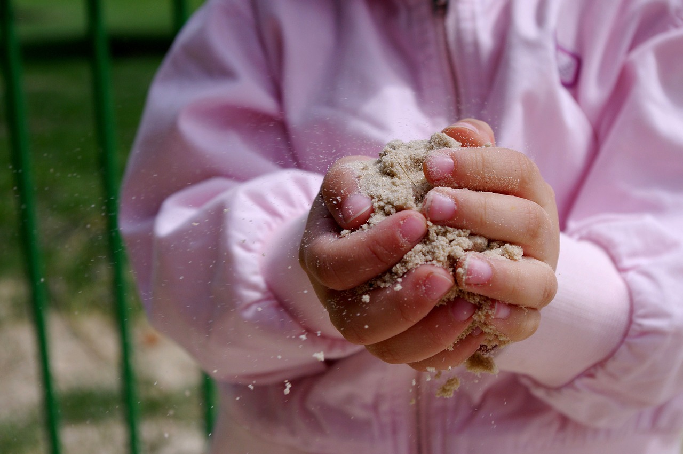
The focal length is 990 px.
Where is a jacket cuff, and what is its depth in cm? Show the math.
Position in the image: (573, 319)
Edge pixels: (537, 382), (609, 258)
Apparent size = sqrt((609 - 537)**2 + (382 - 258)**2) = 143 px
Physical size ~ 4.6 cm
Depth = focal length * physical size / apparent size = 990 * 4.6 / 143 = 31.8 cm
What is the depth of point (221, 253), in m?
0.334
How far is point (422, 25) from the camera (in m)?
0.363
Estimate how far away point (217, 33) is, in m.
0.387
